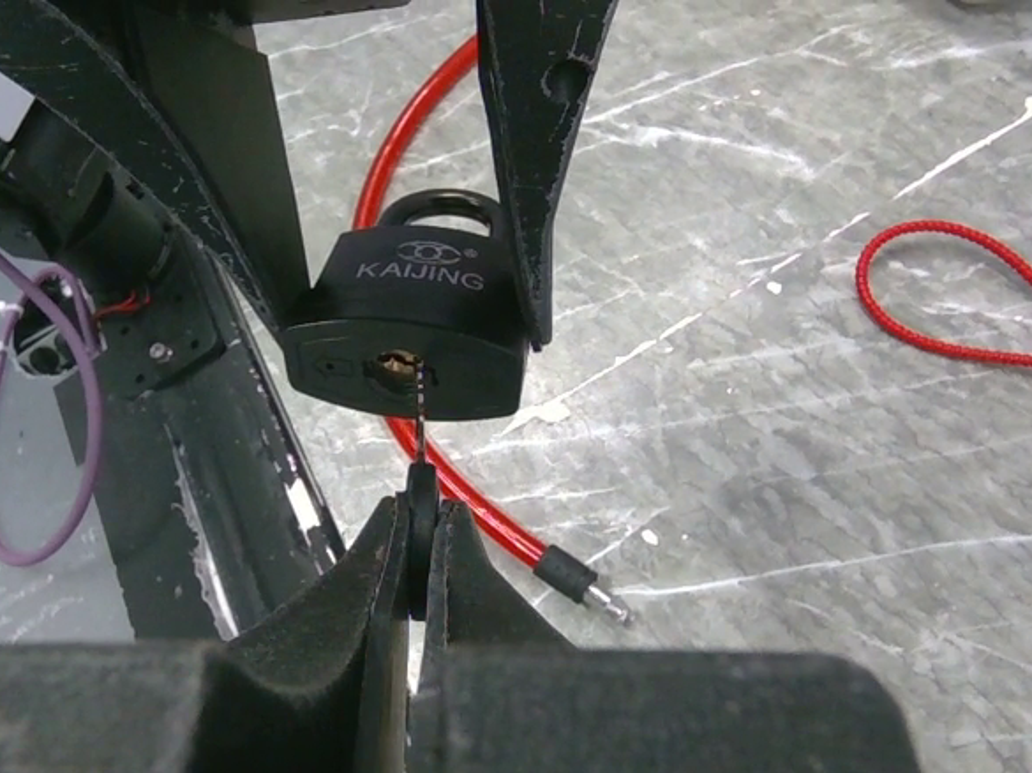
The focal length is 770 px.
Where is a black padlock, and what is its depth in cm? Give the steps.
Pixel: (408, 307)
Opposite edges: (299, 304), (519, 304)
Span in pixels = 519 - 299 = 220 px
Physical span ≈ 5.2 cm
Distance = focal length × physical span / span in pixels = 770 × 5.2 / 220 = 18.2 cm
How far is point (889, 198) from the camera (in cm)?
38.5
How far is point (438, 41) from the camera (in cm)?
51.9
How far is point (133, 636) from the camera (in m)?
0.41
